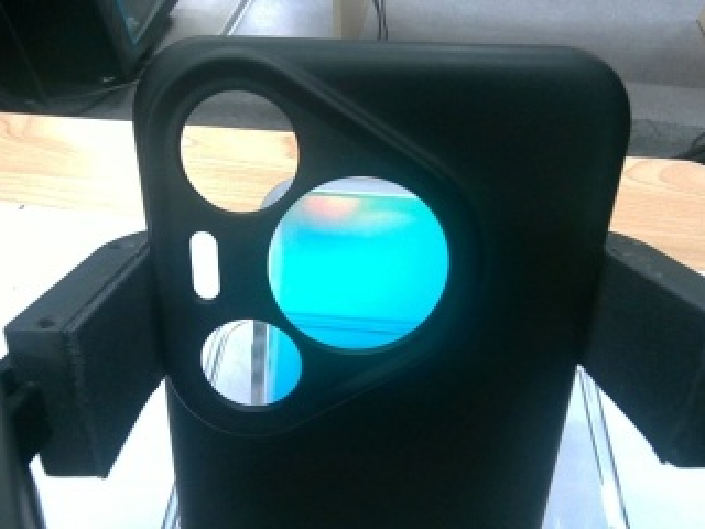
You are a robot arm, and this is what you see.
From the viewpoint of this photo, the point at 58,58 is 1264 mm away.
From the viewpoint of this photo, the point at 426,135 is 78 mm away.
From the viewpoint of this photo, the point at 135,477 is 176 mm away.
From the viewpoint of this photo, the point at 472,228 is 84 mm away.
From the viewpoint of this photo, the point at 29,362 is 65 mm away.
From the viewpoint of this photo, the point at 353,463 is 99 mm away.
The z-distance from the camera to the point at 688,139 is 1424 mm.
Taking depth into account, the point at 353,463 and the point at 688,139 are 1693 mm apart.
